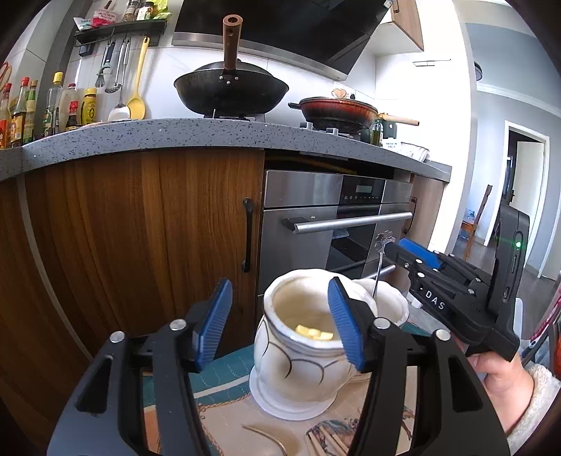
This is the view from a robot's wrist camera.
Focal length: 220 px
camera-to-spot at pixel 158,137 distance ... 25.1 cm
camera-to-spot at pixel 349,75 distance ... 99.2 cm
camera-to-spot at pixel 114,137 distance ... 21.6 cm
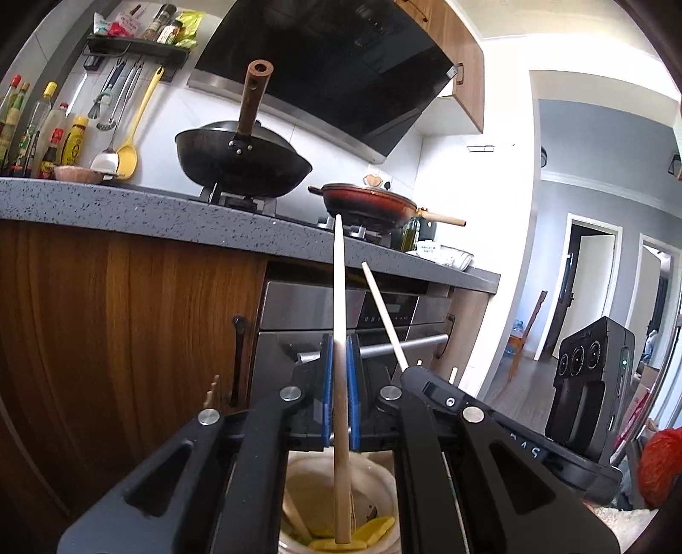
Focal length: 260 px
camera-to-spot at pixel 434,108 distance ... 100.7 cm
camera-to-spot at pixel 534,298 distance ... 279.9 cm
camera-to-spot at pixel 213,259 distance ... 30.0 cm
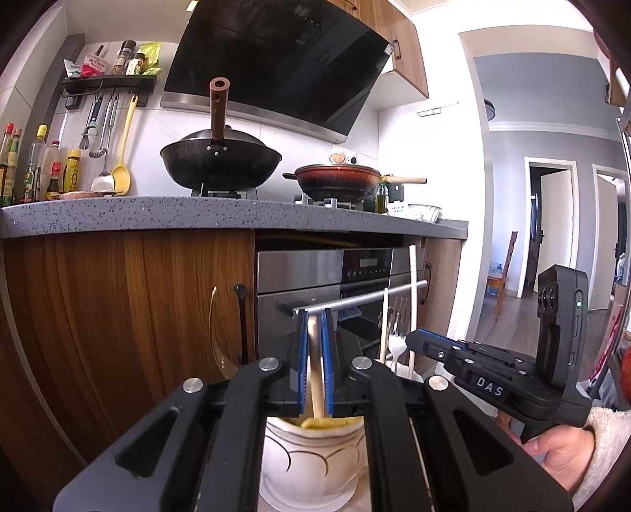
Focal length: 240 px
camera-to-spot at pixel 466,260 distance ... 101.1 cm
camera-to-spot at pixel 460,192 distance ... 100.7 cm
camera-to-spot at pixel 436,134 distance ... 105.5 cm
